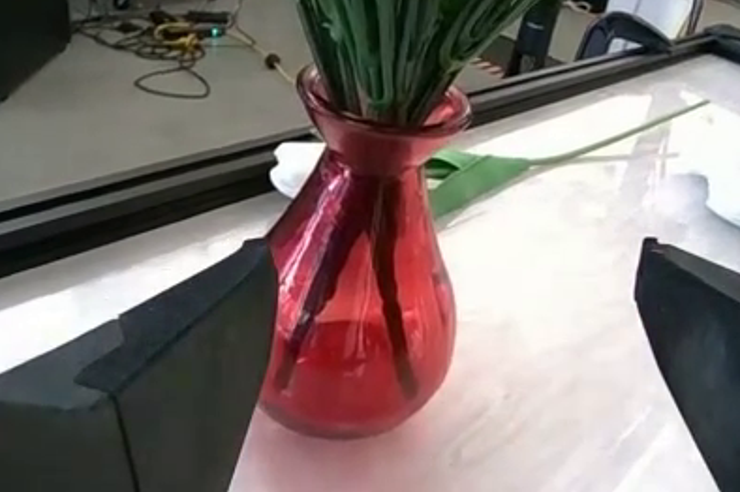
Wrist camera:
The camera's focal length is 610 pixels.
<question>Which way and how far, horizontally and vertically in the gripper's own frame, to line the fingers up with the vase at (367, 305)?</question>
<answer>left 2.0 cm; down 3.2 cm</answer>
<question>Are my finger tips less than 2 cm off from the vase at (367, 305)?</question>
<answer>no</answer>
